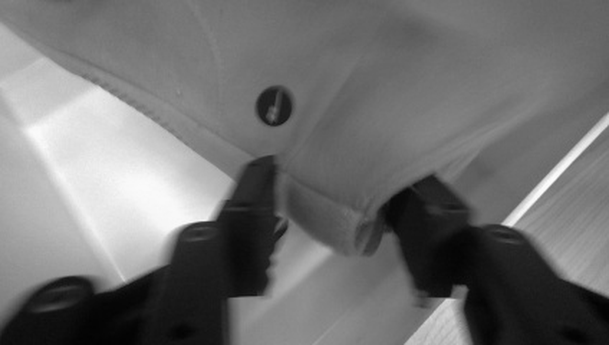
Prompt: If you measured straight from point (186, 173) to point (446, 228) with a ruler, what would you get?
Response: approx. 6.3 inches

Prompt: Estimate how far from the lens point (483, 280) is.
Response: approx. 2.5 inches

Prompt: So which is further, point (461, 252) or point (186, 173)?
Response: point (186, 173)

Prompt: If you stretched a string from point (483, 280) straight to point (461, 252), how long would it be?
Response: approx. 0.4 inches

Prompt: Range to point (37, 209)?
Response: approx. 6.3 inches

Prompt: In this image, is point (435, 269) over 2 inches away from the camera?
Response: yep

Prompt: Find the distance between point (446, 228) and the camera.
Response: approx. 2.9 inches

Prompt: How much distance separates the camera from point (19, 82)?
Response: approx. 8.7 inches

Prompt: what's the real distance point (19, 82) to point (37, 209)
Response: approx. 4.8 inches

